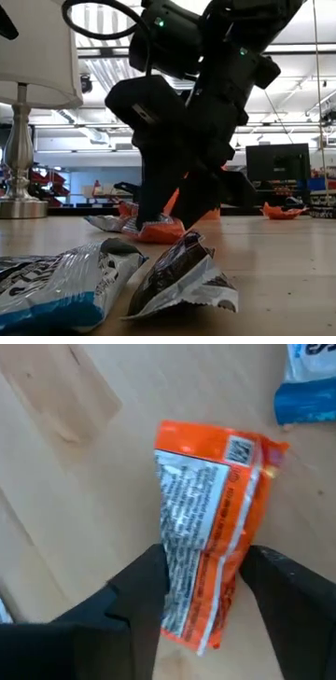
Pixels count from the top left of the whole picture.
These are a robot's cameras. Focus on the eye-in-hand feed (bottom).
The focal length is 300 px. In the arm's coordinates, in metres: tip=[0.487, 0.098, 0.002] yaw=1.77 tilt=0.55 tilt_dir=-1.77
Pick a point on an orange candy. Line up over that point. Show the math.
Orange candy: at (204, 610)
Spot straight below the gripper: (217, 561)
Offset right in the picture ≈ 0.003 m
Offset up in the picture ≈ -0.013 m
Picture right, in the arm's axes = (cos(yaw), sin(yaw)) = (cos(1.77), sin(1.77)) = (-0.198, 0.980)
Picture up, in the arm's axes = (-sin(yaw), cos(yaw)) = (-0.980, -0.198)
Move = offset right × picture right + offset up × picture up = 0.003 × (-0.198, 0.980) + (-0.013) × (-0.980, -0.198) = (0.012, 0.006) m
Target = tip + move = (0.487, 0.098) + (0.012, 0.006) = (0.499, 0.104) m
Length of the move = √(0.012² + 0.006²) = 0.013 m
Lined up before the move (within 0.02 m)? 0.013 < 0.02, so yes
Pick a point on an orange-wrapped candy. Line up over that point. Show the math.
Orange-wrapped candy: at (207, 503)
Spot straight below the gripper: (217, 561)
Offset right in the picture ≈ 0.004 m
Offset up in the picture ≈ 0.024 m
Picture right, in the arm's axes = (cos(yaw), sin(yaw)) = (cos(1.77), sin(1.77)) = (-0.198, 0.980)
Picture up, in the arm's axes = (-sin(yaw), cos(yaw)) = (-0.980, -0.198)
Move = offset right × picture right + offset up × picture up = 0.004 × (-0.198, 0.980) + 0.024 × (-0.980, -0.198) = (-0.024, -0.001) m
Target = tip + move = (0.487, 0.098) + (-0.024, -0.001) = (0.463, 0.097) m
Length of the move = √((-0.024)² + (-0.001)²) = 0.024 m
Lined up before the move (within 0.02 m)? 0.024 ≥ 0.02, so no
